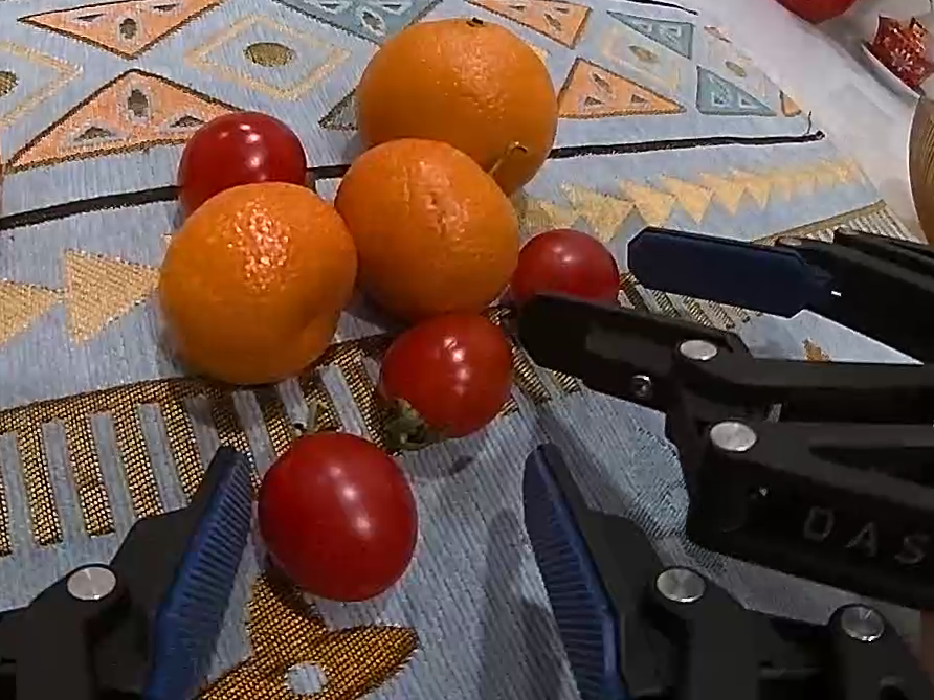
From the image, the width of the tomato at (338, 517) is estimated at 3.0 cm.
The estimated depth of the tomato at (338, 517) from the camera is 10.1 cm.
